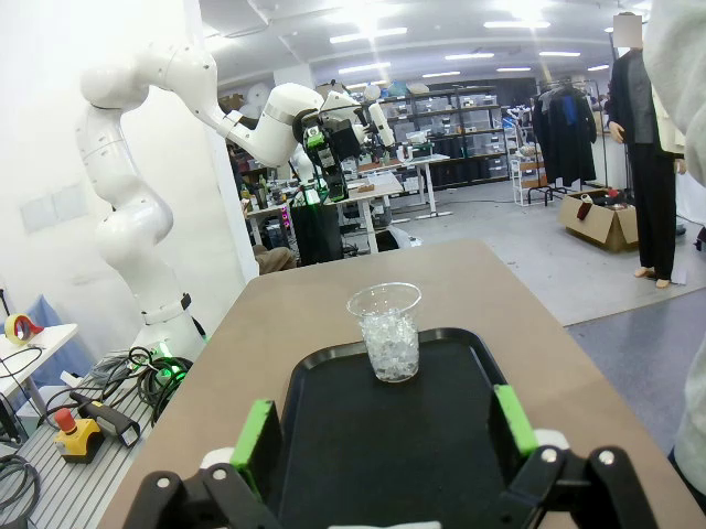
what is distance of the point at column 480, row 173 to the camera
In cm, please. approximately 579.2cm
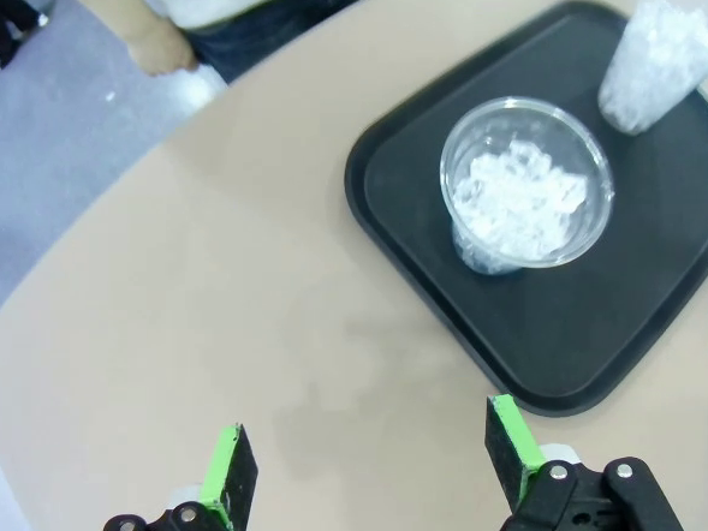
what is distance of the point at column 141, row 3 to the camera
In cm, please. approximately 43.6cm
